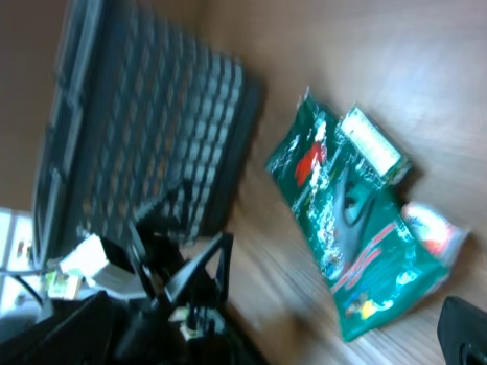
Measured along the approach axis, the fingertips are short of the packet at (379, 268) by 0.196 m.
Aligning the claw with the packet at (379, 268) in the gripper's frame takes 0.100 m to the right and 0.137 m down.
